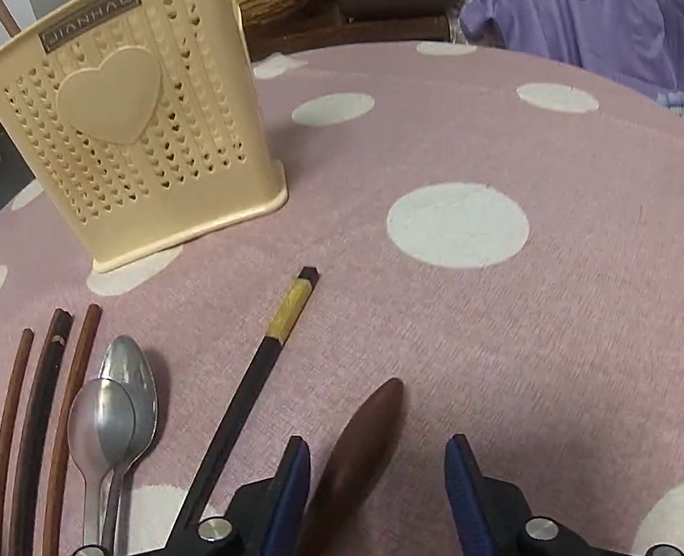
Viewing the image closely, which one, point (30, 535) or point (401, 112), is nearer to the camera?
point (30, 535)

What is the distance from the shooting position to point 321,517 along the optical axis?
0.118 metres

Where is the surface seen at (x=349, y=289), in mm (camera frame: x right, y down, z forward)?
(3, 5, 190)

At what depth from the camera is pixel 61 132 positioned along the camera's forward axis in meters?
0.183

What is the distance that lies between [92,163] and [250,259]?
0.105 metres

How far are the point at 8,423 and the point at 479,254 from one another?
256mm

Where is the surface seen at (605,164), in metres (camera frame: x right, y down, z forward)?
(0.161, -0.076, 0.230)

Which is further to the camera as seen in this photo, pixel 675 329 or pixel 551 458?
pixel 675 329

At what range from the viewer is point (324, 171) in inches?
10.63

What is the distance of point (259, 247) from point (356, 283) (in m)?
0.062

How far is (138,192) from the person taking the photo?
22.1cm

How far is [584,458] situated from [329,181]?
203 mm

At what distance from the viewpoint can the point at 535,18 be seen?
1.821 feet

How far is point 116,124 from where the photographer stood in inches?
7.49

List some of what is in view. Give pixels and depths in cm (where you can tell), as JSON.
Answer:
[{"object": "gold band", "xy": [290, 311]}, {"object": "brown wooden-handled utensil", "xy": [363, 439], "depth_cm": 13.0}]

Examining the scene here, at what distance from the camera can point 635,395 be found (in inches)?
4.92

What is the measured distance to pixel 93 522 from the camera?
0.128 metres

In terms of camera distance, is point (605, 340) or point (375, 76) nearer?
point (605, 340)
